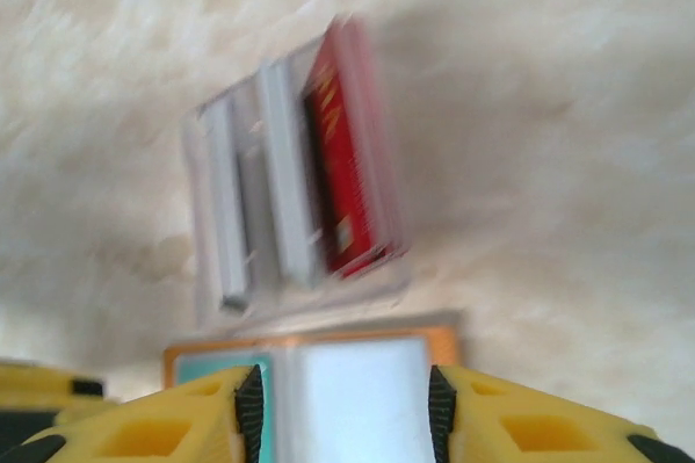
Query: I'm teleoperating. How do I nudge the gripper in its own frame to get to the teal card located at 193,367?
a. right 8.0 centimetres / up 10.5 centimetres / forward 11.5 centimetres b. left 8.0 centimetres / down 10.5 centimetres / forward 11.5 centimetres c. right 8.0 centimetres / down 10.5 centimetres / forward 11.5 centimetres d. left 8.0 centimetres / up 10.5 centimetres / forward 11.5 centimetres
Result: b
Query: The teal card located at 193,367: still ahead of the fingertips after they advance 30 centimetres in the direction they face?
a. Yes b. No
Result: b
